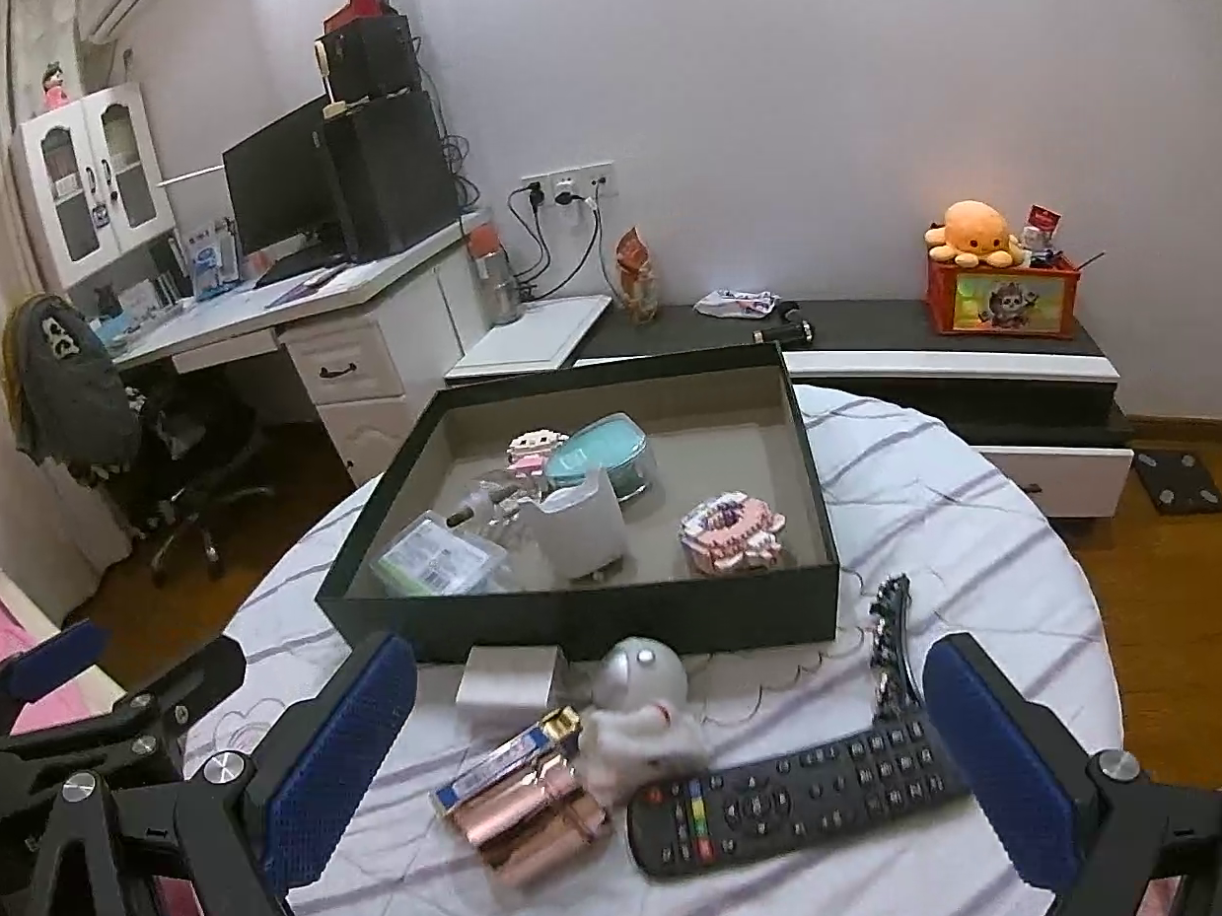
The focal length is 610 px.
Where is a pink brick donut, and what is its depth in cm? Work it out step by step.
Location: (727, 531)
Edges: (680, 540), (785, 524)
Size in the image = sqrt((785 - 680)^2 + (540 - 524)^2) = 106 px
Actual size: about 5.9 cm
Depth = focal length * actual size / size in the image = 610 * 5.9 / 106 = 34.0 cm
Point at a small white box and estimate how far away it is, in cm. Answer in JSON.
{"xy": [510, 679], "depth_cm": 28.2}
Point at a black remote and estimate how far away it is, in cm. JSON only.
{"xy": [796, 803], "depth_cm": 21.4}
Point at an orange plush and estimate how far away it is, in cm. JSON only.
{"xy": [973, 231], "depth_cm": 105.0}
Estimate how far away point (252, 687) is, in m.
0.309
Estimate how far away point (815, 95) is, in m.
1.144
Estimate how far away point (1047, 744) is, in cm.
6.8
